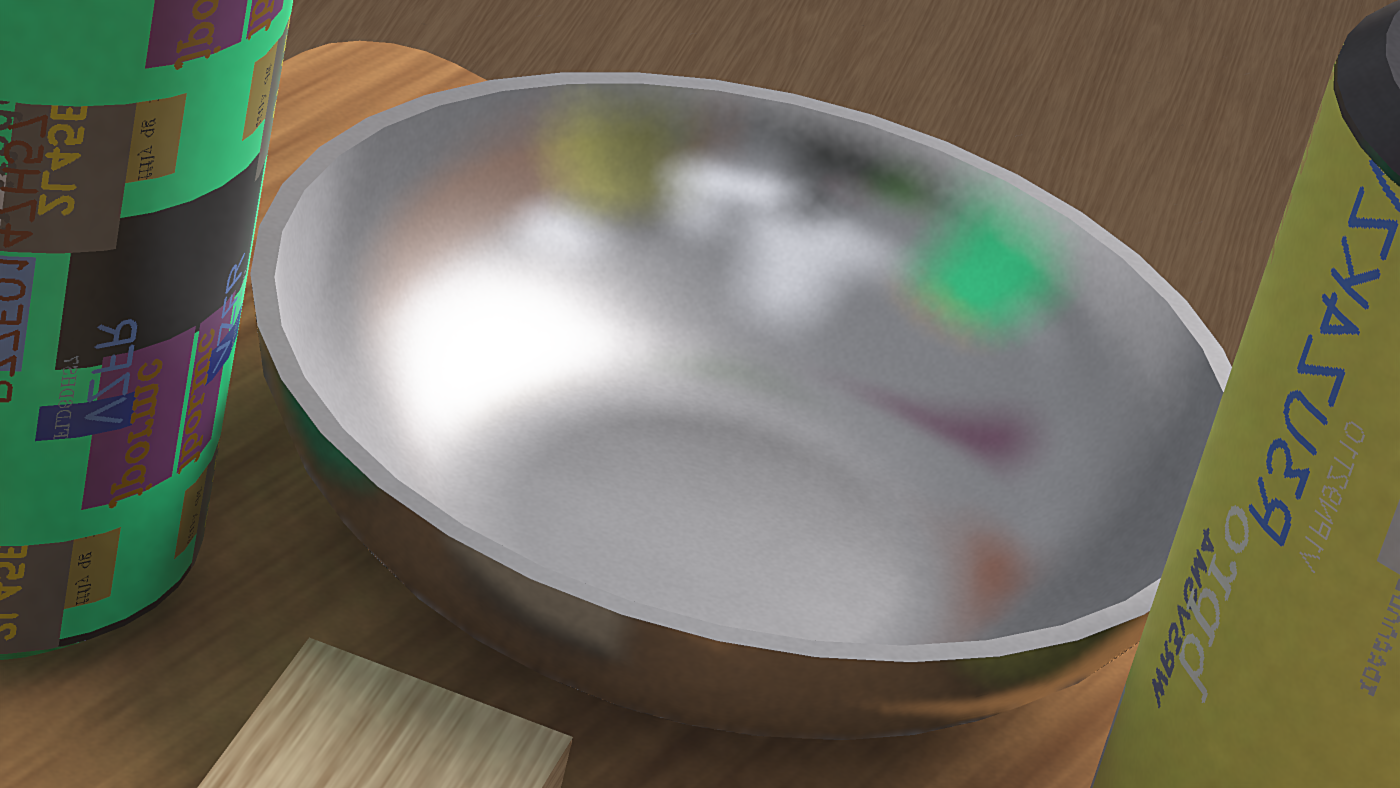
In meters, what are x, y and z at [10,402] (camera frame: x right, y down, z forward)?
(-0.078, 0.001, 0.441)

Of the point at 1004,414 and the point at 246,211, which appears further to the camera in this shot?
the point at 1004,414

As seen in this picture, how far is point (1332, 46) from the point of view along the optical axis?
7.710 feet

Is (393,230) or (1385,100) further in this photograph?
(393,230)

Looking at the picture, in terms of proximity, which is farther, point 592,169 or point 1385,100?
point 592,169

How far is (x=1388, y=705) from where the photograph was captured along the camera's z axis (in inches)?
16.21

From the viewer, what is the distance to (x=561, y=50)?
7.062ft

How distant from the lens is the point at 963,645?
45.2 cm

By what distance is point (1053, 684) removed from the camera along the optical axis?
46.6cm

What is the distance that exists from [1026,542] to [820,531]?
27mm

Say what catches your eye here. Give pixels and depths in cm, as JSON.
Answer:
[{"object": "bowl", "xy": [734, 399], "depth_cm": 54.3}]

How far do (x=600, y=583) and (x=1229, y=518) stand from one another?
10.5 cm

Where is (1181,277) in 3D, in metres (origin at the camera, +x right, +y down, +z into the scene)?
(0.257, -0.062, 2.086)

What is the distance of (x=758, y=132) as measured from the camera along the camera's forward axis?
0.551 m

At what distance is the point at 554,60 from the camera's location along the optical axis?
2142 mm

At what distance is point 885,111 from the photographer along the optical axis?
2.171 m

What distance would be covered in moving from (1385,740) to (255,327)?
19.0 cm

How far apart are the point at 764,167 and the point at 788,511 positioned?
0.056 m
